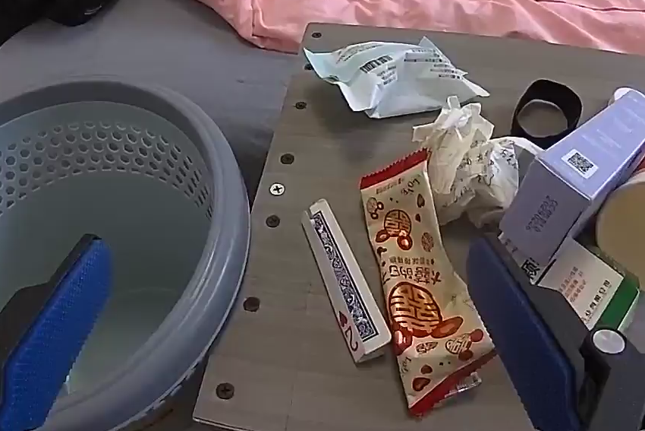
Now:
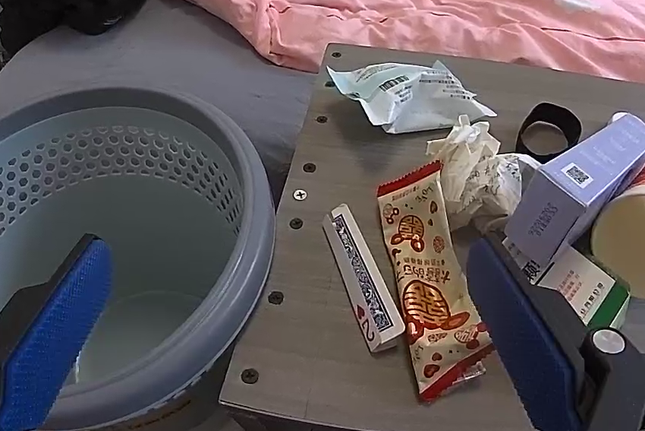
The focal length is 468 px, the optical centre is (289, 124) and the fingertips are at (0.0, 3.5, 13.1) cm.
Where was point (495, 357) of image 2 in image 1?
[494, 362]
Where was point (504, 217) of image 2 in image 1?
[499, 209]
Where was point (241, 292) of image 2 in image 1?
[214, 296]
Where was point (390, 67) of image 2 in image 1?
[372, 46]
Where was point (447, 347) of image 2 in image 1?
[437, 358]
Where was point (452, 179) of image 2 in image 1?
[441, 169]
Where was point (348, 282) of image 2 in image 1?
[329, 285]
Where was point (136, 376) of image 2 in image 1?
[120, 385]
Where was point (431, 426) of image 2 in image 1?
out of view
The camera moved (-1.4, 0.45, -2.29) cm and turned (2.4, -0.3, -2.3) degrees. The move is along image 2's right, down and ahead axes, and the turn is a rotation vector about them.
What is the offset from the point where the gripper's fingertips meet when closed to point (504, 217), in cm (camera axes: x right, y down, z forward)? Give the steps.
In image 1: (499, 209)
Lens distortion: significant, but it mostly cancels in the depth
Without the rotation = (499, 209) rotated by (-2.4, 0.3, 2.3) degrees = (500, 238)
Parallax in y = 238 - 217 = 21 px
Pixels from centre = 238 - 124 = 114 px
Depth = (focal length × move down - pixels from centre × move ahead) / parallax = (468 × 0.45 - 114 × (-2.29)) / 21 = (210.6 - (-261.06)) / 21 = 471.66 / 21 = 22.5 cm
Right of the camera ≈ 11.3 cm
Down from the camera ≈ 4.9 cm
From the fingertips = (right, down, depth) - fingertips = (11.3, 4.9, 22.5) - (0.0, 3.5, 13.1) = (11.3, 1.4, 9.4) cm
Between the fingers? no
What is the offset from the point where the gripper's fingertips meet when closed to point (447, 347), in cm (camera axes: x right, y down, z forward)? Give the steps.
In image 1: (437, 358)
Lens distortion: significant, but it mostly cancels in the depth
Without the rotation = (437, 358) rotated by (-2.4, 0.3, 2.3) degrees = (433, 389)
Parallax in y = 389 - 347 = 42 px
Pixels from centre = 389 - 124 = 265 px
Depth = (focal length × move down - pixels from centre × move ahead) / parallax = (468 × 0.45 - 265 × (-2.29)) / 42 = (210.6 - (-606.85)) / 42 = 817.45 / 42 = 19.5 cm
Right of the camera ≈ 7.5 cm
Down from the camera ≈ 10.5 cm
From the fingertips = (right, down, depth) - fingertips = (7.5, 10.5, 19.5) - (0.0, 3.5, 13.1) = (7.5, 7.0, 6.4) cm
Between the fingers? no
